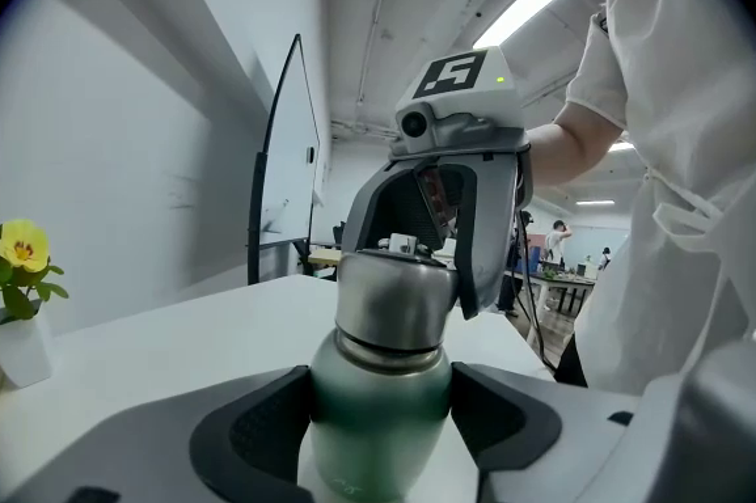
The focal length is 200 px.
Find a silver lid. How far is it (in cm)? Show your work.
Location: (395, 299)
Edge pixels: (389, 349), (400, 254)
Apparent span = √((400 - 389)² + (349 - 254)²) = 96 px
Real span ≈ 4.0 cm
Depth = focal length · real span / apparent span = 200 · 4.0 / 96 = 8.3 cm
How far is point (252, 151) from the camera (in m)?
0.95
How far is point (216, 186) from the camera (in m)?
0.71
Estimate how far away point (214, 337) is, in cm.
21.6
